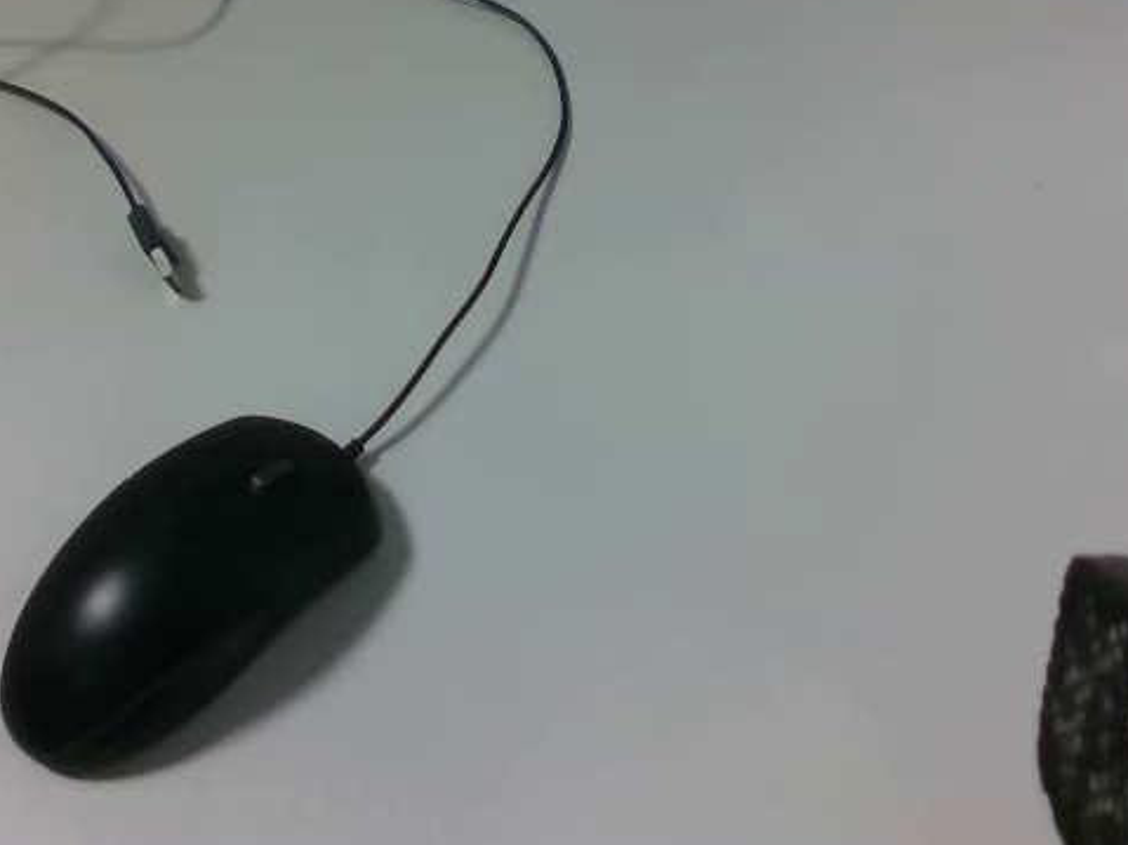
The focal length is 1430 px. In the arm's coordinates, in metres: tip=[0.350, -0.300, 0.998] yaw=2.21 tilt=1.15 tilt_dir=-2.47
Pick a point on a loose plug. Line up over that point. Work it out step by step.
Loose plug: pixel (168, 264)
Going straight down, the gripper lands: below the image
Error right in the image ≈ -0.101 m
Error up in the image ≈ 0.275 m
Image right, in the arm's axes = (cos(yaw), sin(yaw)) = (cos(2.21), sin(2.21)) = (-0.597, 0.803)
Image up, in the arm's axes = (-sin(yaw), cos(yaw)) = (-0.803, -0.597)
Move = error right · image right + error up · image up = -0.101 · (-0.597, 0.803) + 0.275 · (-0.803, -0.597) = (-0.161, -0.245) m
Goal = tip + move = (0.350, -0.300) + (-0.161, -0.245) = (0.189, -0.545) m
Length of the move = √((-0.161)² + (-0.245)²) = 0.293 m
Lined up before the move (within 0.02 m)? 0.293 ≥ 0.02, so no
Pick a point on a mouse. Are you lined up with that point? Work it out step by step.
Mouse: pixel (191, 587)
Going straight down, the gripper lands: below the image
Error right in the image ≈ -0.076 m
Error up in the image ≈ 0.140 m
Image right, in the arm's axes = (cos(yaw), sin(yaw)) = (cos(2.21), sin(2.21)) = (-0.597, 0.803)
Image up, in the arm's axes = (-sin(yaw), cos(yaw)) = (-0.803, -0.597)
Move = error right · image right + error up · image up = -0.076 · (-0.597, 0.803) + 0.140 · (-0.803, -0.597) = (-0.067, -0.145) m
Goal = tip + move = (0.350, -0.300) + (-0.067, -0.145) = (0.283, -0.445) m
Length of the move = √((-0.067)² + (-0.145)²) = 0.160 m
Lined up (within 0.02 m)? 0.160 ≥ 0.02, so no
